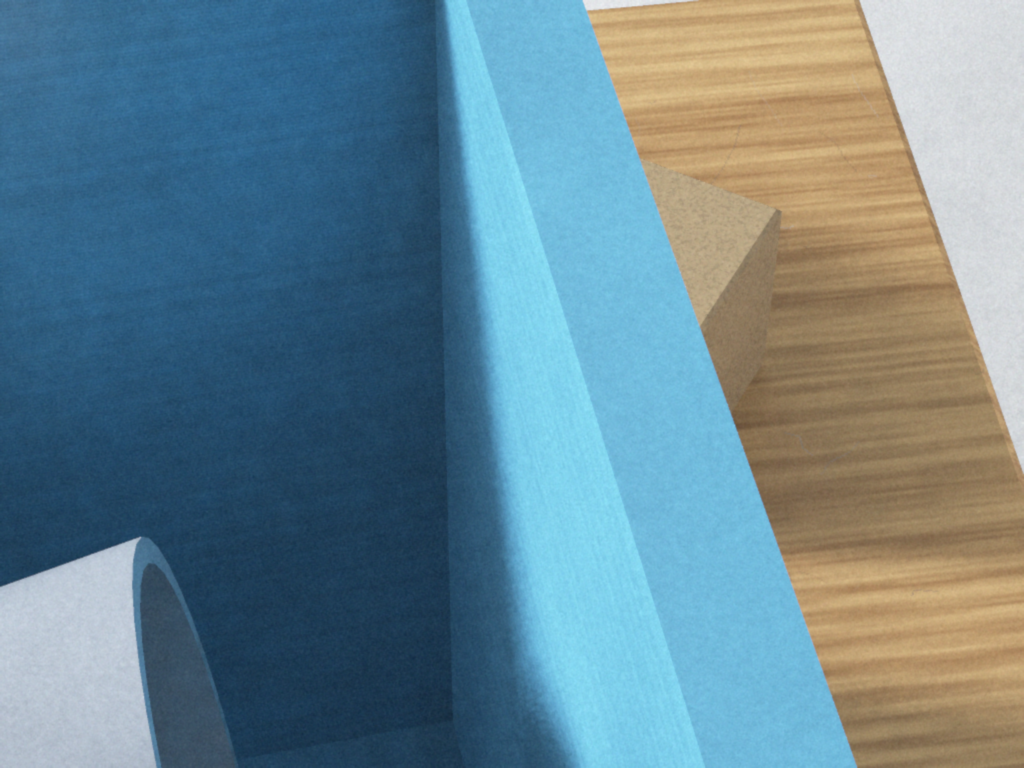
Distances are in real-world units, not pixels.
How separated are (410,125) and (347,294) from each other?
0.03 metres

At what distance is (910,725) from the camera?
1.335 ft

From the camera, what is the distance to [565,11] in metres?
0.26

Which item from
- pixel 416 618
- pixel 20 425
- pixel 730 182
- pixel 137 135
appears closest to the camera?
pixel 137 135

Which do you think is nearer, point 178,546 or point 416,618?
point 178,546

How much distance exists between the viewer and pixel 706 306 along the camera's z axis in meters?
0.41

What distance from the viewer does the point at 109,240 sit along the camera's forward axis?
306mm

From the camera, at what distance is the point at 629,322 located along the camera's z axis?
0.773ft

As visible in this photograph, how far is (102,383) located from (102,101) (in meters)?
0.05

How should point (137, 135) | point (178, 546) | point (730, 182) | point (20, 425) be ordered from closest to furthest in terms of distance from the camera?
1. point (137, 135)
2. point (20, 425)
3. point (178, 546)
4. point (730, 182)

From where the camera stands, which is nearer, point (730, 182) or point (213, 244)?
point (213, 244)

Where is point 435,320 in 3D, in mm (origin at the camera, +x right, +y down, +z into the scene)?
(-10, -8, 330)

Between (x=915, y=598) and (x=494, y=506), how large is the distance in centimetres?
13.6

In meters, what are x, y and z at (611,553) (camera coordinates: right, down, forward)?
(0.009, 0.016, 0.232)

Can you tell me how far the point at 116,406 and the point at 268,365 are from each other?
0.81 inches

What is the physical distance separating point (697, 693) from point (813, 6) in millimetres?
332

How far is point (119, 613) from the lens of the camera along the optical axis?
0.849 ft

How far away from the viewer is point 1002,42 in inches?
59.58

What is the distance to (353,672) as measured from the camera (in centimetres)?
38.7

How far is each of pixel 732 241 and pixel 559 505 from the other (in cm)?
17.0

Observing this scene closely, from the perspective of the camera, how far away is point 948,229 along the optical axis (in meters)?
1.41

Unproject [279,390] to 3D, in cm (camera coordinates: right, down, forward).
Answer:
(-3.1, 0.1, 33.4)
